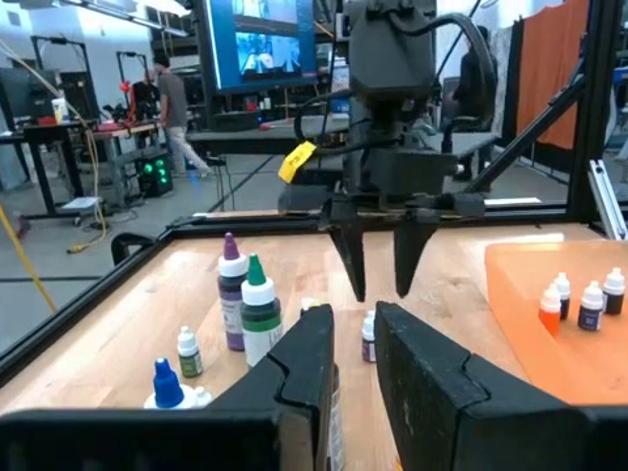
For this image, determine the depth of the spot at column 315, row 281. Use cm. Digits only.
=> 57.7
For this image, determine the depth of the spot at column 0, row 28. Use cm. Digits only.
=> 433.7
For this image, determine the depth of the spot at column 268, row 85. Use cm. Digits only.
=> 144.2
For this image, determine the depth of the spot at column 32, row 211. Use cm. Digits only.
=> 385.2
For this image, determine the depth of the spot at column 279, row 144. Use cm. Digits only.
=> 115.2
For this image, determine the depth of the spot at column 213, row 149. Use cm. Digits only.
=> 129.7
